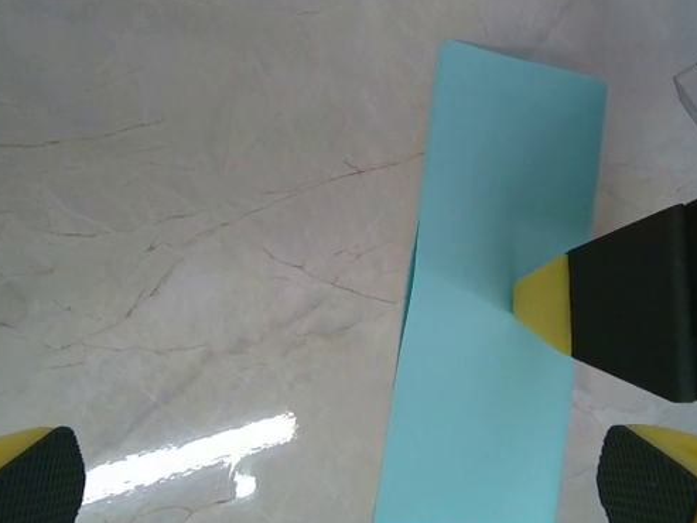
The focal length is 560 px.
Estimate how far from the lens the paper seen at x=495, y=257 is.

about 24.0cm

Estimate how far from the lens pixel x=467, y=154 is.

about 22.6cm

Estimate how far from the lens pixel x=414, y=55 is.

about 20.3cm

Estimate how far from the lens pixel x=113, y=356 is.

about 14.6cm

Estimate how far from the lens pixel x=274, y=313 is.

about 17.6cm

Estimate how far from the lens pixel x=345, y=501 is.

about 20.2cm

